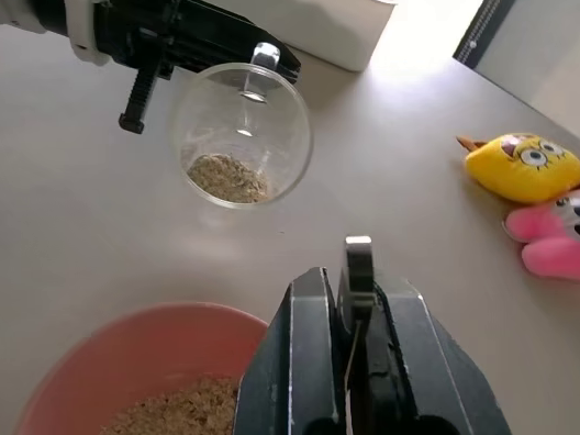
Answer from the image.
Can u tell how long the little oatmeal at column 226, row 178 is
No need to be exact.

approx. 2 inches

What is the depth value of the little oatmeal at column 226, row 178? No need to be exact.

approx. 13 inches

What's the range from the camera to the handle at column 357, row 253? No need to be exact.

approx. 3 inches

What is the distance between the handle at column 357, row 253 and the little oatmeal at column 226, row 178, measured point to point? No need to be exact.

approx. 10 inches

